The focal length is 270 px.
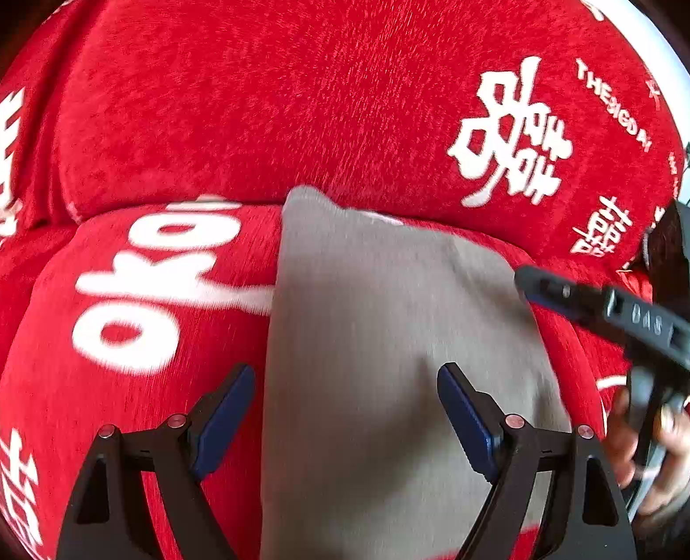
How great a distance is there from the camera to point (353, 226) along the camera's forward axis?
8.70 inches

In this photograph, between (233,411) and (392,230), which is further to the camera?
(392,230)

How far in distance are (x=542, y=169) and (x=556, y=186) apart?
0.156ft

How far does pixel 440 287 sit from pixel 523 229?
0.24 metres

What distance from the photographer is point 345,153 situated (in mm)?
233

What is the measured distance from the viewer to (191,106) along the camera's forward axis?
0.578 ft

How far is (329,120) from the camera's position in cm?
20.7

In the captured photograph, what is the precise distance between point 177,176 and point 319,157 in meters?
0.15

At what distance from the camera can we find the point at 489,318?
17.8cm

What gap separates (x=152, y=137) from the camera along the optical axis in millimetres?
186

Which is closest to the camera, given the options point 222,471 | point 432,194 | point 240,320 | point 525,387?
point 222,471

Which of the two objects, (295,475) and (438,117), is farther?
(438,117)

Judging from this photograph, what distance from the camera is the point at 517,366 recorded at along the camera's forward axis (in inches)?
5.96

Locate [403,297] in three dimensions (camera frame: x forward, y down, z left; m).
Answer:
(0.175, 0.012, -0.039)

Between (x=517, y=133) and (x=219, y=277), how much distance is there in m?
0.33

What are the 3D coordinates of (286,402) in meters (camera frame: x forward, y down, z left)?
(0.121, 0.060, 0.029)

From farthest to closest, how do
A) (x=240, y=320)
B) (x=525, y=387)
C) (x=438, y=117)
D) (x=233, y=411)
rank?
(x=438, y=117) > (x=240, y=320) > (x=525, y=387) > (x=233, y=411)

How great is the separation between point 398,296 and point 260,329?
99 millimetres

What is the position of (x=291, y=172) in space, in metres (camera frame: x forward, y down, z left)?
(0.246, -0.104, 0.052)

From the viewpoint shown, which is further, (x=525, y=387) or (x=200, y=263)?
(x=200, y=263)

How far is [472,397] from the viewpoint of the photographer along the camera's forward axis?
0.274 feet

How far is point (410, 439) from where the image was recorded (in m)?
0.11

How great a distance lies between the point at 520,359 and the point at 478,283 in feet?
0.23
